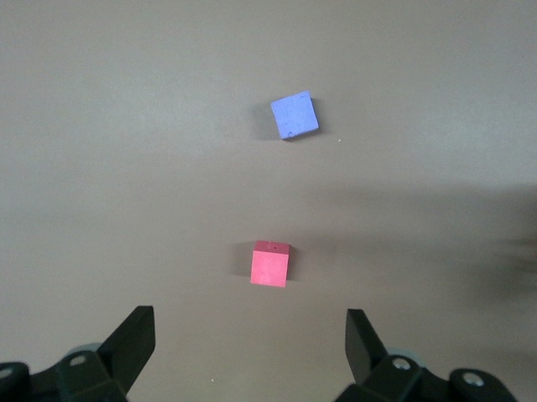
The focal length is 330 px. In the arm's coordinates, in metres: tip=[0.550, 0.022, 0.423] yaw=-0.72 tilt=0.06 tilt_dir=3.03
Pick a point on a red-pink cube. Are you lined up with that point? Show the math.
Red-pink cube: at (271, 255)
Where the gripper would land: (277, 209)
Error right in the image ≈ -0.010 m
Error up in the image ≈ -0.070 m
Image right, in the arm's axes = (cos(yaw), sin(yaw)) = (cos(-0.72), sin(-0.72)) = (0.752, -0.659)
Image up, in the arm's axes = (-sin(yaw), cos(yaw)) = (0.659, 0.752)
Move = error right · image right + error up · image up = -0.010 · (0.752, -0.659) + (-0.070) · (0.659, 0.752) = (-0.054, -0.046) m
Goal = tip + move = (0.550, 0.022) + (-0.054, -0.046) = (0.496, -0.024) m
Distance to move = √((-0.054)² + (-0.046)²) = 0.071 m
Lined up (within 0.02 m)? 0.071 ≥ 0.02, so no
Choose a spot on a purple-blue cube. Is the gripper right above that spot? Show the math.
Purple-blue cube: at (294, 110)
Where the gripper would land: (277, 209)
Error right in the image ≈ 0.031 m
Error up in the image ≈ 0.163 m
Image right, in the arm's axes = (cos(yaw), sin(yaw)) = (cos(-0.72), sin(-0.72)) = (0.752, -0.659)
Image up, in the arm's axes = (-sin(yaw), cos(yaw)) = (0.659, 0.752)
Move = error right · image right + error up · image up = 0.031 · (0.752, -0.659) + 0.163 · (0.659, 0.752) = (0.131, 0.102) m
Goal = tip + move = (0.550, 0.022) + (0.131, 0.102) = (0.681, 0.124) m
Distance to move = √(0.131² + 0.102²) = 0.166 m
Lined up (within 0.02 m)? 0.166 ≥ 0.02, so no
